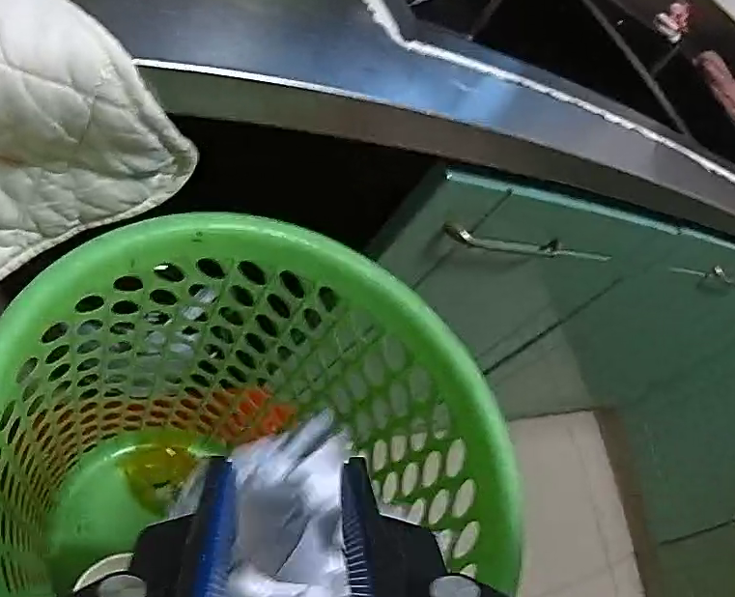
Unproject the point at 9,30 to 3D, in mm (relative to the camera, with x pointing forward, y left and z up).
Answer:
(206, 151, 120)

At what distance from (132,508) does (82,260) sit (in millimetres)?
257

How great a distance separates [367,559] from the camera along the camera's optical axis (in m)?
0.09

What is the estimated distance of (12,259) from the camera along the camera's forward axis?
33.6cm

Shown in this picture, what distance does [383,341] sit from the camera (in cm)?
33.7

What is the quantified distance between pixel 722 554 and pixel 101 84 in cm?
139.9

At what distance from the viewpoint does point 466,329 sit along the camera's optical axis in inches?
25.56

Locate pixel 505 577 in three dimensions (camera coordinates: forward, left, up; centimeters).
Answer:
(26.9, -7.2, -13.6)

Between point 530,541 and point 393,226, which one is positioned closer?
point 393,226

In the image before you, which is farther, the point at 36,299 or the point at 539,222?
the point at 539,222

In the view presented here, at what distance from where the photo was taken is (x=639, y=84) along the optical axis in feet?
1.99

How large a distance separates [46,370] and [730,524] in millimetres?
1332

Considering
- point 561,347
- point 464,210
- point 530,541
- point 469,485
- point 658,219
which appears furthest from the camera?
point 530,541

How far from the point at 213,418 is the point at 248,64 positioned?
0.27 m

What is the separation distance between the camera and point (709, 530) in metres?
1.11

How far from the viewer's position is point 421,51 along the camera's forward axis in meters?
0.37

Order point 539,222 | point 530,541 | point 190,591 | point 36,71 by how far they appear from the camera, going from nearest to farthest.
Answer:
point 190,591 → point 36,71 → point 539,222 → point 530,541

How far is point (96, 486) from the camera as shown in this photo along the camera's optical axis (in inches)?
16.08

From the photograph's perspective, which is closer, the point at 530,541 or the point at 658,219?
the point at 658,219

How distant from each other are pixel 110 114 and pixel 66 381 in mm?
147

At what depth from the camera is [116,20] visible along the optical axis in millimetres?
251

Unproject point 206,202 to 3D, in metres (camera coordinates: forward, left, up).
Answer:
(0.374, 0.103, 0.063)

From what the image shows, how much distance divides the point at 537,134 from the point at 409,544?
35.3cm
